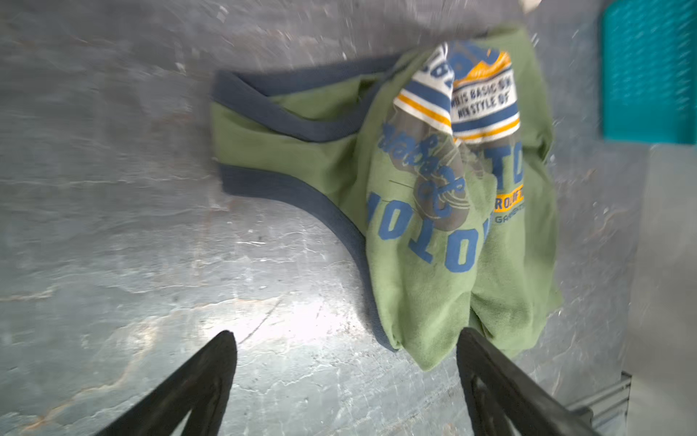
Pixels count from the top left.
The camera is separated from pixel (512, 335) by 23.3cm.
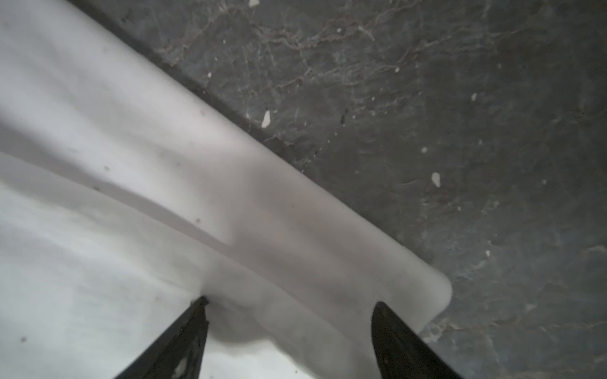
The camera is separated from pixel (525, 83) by 9.6cm.
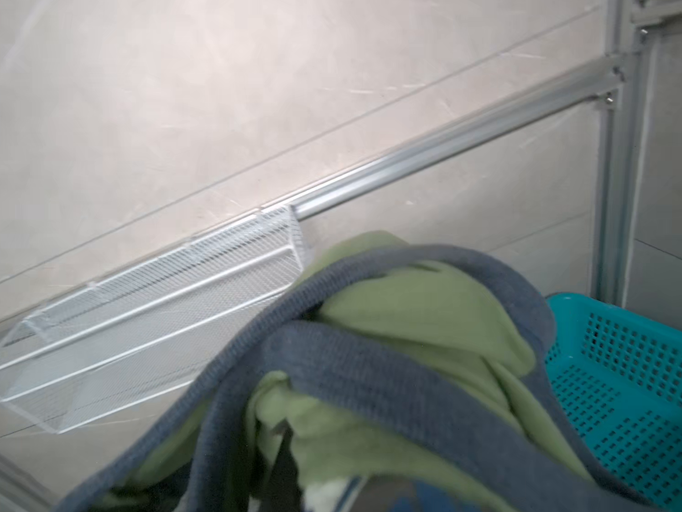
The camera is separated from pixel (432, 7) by 34.8cm.
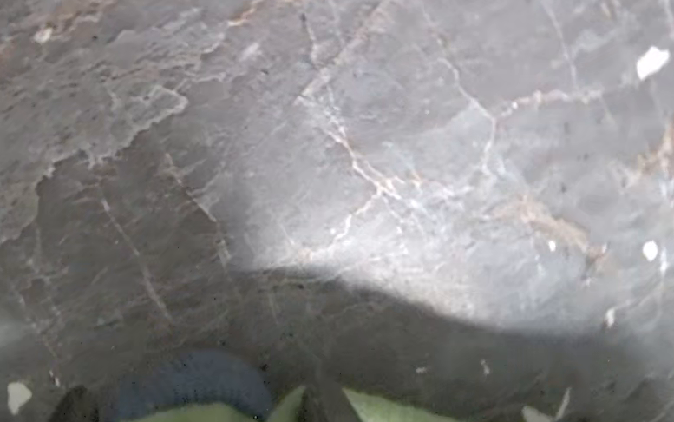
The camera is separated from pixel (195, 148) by 10.2cm.
